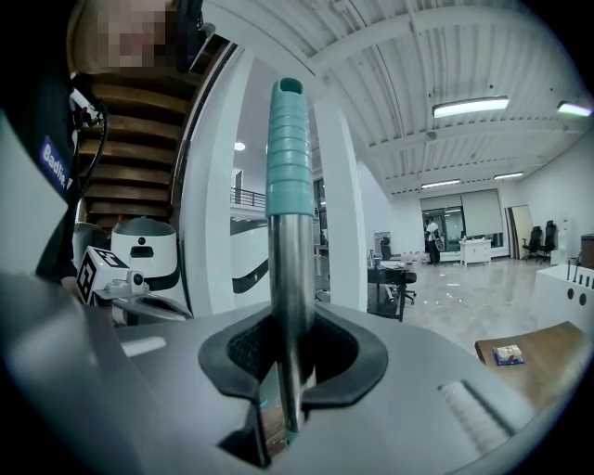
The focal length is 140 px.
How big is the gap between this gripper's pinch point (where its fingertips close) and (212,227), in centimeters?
47.6

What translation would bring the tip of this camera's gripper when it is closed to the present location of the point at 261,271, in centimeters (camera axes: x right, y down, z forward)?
(-21.9, 20.3, 75.8)

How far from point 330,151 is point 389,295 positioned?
1760 millimetres

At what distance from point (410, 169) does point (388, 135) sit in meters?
1.713

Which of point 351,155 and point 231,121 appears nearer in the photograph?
point 231,121

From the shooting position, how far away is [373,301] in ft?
5.214

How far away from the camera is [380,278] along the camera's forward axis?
1.259m

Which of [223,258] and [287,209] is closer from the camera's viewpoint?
[287,209]

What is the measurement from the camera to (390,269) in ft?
3.954

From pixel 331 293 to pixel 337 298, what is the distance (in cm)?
5.7

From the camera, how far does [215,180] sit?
1.590 feet

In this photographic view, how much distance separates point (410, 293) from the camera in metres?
2.082

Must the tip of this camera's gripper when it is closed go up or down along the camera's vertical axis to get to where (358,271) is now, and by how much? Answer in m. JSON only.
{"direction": "down", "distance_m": 0.225}

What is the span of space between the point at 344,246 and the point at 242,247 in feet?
2.306

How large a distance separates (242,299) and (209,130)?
1027 mm

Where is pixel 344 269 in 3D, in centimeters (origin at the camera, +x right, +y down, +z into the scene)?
(35.1, 27.8, 97.5)

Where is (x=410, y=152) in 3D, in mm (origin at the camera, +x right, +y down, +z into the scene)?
(2384, -1649, 2223)

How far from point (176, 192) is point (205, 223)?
1985 millimetres

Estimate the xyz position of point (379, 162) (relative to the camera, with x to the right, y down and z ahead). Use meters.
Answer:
(1.884, -1.569, 2.754)

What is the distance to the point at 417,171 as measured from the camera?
2927 mm

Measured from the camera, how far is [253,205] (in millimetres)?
6903

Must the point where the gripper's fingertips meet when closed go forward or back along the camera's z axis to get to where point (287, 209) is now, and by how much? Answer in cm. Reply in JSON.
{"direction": "back", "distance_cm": 3.6}

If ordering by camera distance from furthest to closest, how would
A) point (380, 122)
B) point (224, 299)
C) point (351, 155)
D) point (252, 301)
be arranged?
point (380, 122), point (351, 155), point (252, 301), point (224, 299)

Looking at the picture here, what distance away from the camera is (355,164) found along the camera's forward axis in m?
1.085

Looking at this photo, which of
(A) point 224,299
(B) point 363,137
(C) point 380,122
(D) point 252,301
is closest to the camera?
(A) point 224,299

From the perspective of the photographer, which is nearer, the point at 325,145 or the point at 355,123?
the point at 325,145

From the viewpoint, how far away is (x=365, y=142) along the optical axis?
204.3 centimetres
